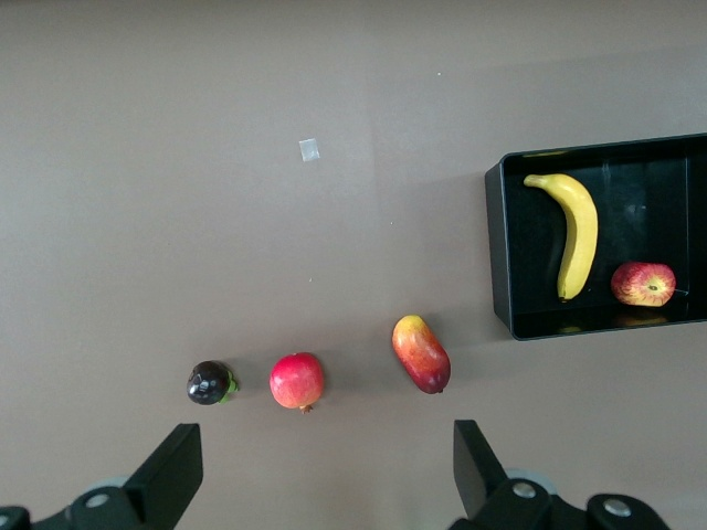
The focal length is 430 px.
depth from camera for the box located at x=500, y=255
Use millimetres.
577 mm.
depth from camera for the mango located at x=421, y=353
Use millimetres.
608 mm.
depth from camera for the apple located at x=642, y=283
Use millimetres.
583 mm.
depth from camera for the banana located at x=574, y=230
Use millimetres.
609 mm.
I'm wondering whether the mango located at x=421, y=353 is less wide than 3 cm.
No.
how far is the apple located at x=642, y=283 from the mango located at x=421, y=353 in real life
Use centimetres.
32 cm.
